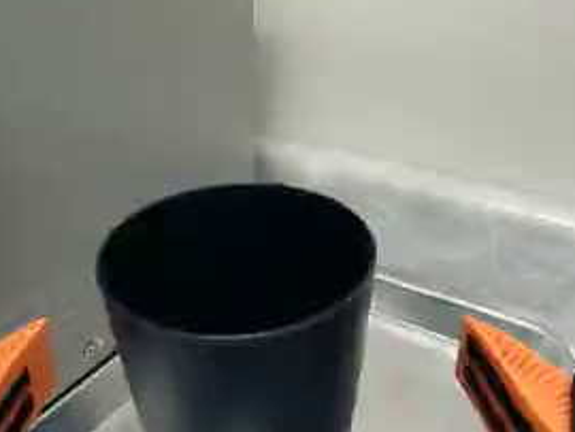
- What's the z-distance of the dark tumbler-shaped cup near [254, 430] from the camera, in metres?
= 0.15
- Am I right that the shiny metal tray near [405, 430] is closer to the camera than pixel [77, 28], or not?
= no
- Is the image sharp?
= No, it's slightly blurry.
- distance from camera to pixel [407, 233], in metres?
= 0.40
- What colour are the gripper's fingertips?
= Orange and black.
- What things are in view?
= A dark round open container, a metal tray-like surface, plain pale walls and two gripper fingers.
